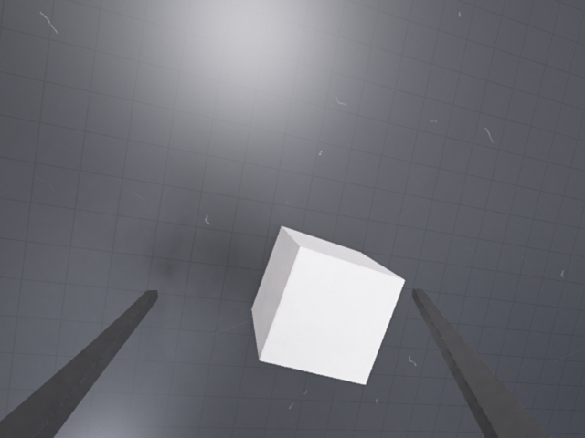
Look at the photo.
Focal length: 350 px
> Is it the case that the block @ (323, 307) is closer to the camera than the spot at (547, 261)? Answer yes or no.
Yes
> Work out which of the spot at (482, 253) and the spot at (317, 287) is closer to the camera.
The spot at (317, 287)
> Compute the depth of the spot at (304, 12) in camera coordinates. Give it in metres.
0.158 metres
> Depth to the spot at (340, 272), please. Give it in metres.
0.124 metres
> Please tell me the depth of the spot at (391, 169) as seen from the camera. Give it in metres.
0.174 metres
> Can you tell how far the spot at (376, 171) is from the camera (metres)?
0.173 metres
